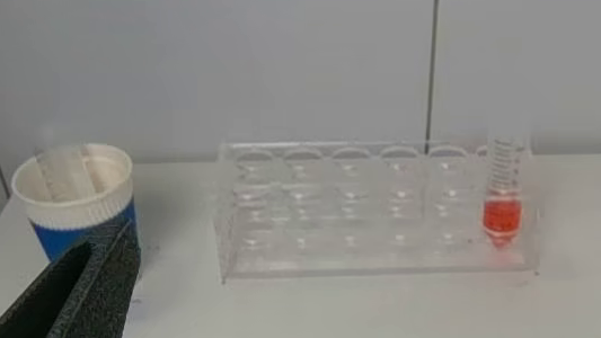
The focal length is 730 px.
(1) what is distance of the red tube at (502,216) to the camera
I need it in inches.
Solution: I'd estimate 20.6 in.
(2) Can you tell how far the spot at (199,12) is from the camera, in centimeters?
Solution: About 63.8 cm from the camera.
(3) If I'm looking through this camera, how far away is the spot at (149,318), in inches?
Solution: Estimated at 20.7 in.
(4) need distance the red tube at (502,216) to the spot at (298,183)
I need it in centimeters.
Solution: 17.1 cm
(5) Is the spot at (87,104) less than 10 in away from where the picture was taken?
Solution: No.
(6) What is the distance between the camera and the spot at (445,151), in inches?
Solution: Approximately 26.8 in.
